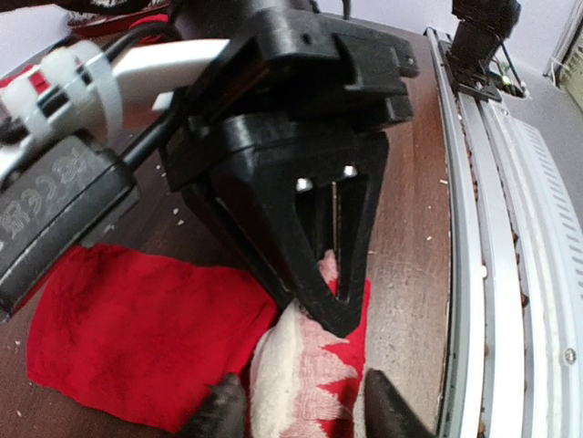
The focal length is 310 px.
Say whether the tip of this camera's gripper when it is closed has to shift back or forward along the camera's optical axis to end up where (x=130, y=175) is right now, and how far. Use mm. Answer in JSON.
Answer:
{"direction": "back", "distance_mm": 27}

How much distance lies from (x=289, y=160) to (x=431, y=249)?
12.4cm

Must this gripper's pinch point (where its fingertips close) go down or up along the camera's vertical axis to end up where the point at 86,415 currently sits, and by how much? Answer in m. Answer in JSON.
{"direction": "down", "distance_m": 0.035}

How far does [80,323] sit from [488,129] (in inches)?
14.63

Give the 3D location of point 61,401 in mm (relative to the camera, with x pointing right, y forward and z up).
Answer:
(-115, 100, -84)

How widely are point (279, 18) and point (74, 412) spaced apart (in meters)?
0.17

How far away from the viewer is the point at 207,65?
0.07 meters

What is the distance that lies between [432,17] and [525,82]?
0.765ft

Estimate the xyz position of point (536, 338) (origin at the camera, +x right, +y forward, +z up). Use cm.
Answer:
(13.8, 13.5, -6.5)

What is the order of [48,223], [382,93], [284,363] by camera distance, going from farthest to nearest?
[284,363] → [382,93] → [48,223]

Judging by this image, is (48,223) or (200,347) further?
(200,347)

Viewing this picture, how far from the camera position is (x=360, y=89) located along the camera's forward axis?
0.07m

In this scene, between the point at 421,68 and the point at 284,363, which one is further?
the point at 421,68

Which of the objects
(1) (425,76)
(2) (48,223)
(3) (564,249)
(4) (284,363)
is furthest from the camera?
(1) (425,76)

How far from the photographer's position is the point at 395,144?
0.23 metres

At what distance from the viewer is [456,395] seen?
12.1cm

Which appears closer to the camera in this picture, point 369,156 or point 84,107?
point 84,107

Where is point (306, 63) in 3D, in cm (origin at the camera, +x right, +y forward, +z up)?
(0.1, 6.1, 3.6)

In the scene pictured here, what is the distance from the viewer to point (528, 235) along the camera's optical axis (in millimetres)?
181

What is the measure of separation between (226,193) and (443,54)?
44.3cm

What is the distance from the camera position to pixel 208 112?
0.09 m

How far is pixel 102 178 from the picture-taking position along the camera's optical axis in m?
0.06

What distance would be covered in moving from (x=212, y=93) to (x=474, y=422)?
0.566 ft

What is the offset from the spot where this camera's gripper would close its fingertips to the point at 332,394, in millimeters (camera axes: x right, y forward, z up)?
(9, -5, -1)

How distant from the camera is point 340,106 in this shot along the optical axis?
0.08 meters

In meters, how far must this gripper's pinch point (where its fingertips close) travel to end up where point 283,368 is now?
0.009

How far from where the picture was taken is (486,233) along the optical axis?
18.2 centimetres
